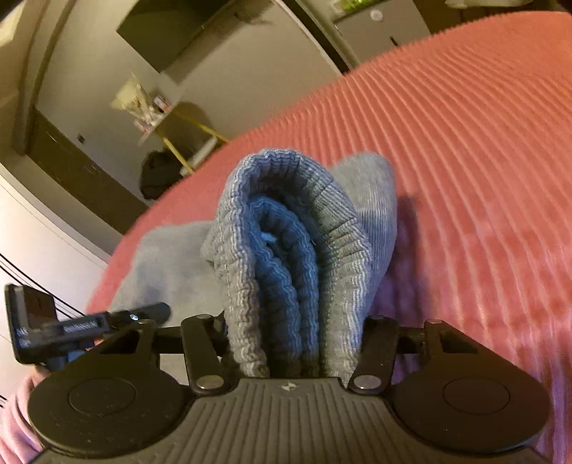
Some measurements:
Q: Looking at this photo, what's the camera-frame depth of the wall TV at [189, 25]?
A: 48.9 inches
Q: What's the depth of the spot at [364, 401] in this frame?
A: 2.0 inches
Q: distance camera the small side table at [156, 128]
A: 65.4 inches
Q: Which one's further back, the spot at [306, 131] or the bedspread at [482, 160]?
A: The spot at [306, 131]
